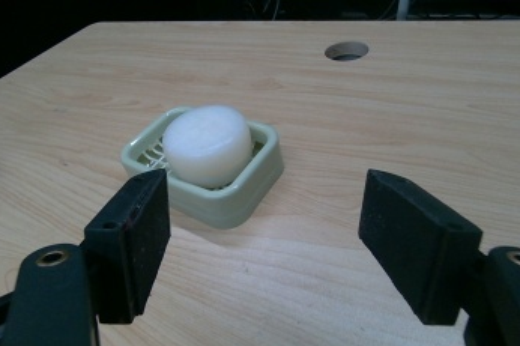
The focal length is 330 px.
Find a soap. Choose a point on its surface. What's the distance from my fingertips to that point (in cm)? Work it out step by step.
Where the fingertips would meet: pixel (264, 199), depth ≈ 11.2 cm
Soap: pixel (208, 146), depth ≈ 22.5 cm
Forward = object depth - fingertip depth = 22.5 - 11.2 = 11.3 cm
Right of the fingertips ≈ -3.0 cm
Down from the fingertips ≈ -3.0 cm
Distance = √(forward² + right² + down²) = √(11.3² + (-3.0)² + (-3.0)²) = 12.1 cm
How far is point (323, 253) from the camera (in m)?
0.209
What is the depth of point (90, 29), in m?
0.641
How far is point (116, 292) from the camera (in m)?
0.071
